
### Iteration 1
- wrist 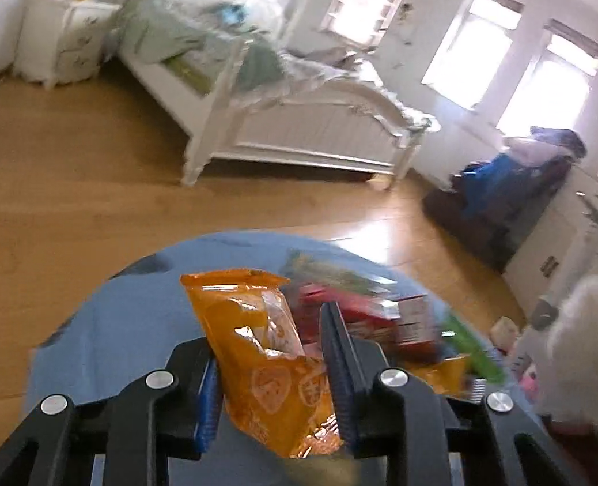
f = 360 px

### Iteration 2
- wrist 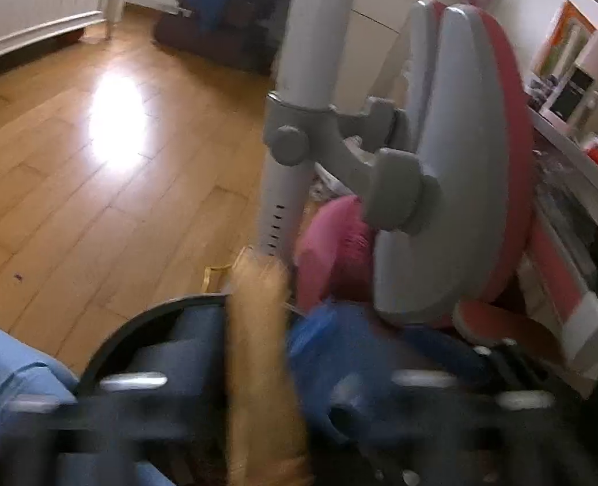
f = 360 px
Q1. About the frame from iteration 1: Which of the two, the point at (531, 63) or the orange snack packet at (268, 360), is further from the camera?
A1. That's the point at (531, 63).

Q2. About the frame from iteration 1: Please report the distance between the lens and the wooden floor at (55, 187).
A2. It's about 1.13 m away.

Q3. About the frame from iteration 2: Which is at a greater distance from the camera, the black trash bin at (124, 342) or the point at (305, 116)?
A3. It would be the point at (305, 116).

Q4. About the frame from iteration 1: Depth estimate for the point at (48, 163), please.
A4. It's roughly 1.21 m from the lens.

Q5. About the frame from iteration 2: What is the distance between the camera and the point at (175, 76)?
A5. Looks like 1.76 m.

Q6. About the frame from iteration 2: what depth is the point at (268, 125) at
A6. It's 0.46 m away.

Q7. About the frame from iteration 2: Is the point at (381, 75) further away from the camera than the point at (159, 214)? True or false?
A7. True

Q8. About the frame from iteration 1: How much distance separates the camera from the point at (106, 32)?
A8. Close to 1.95 m.

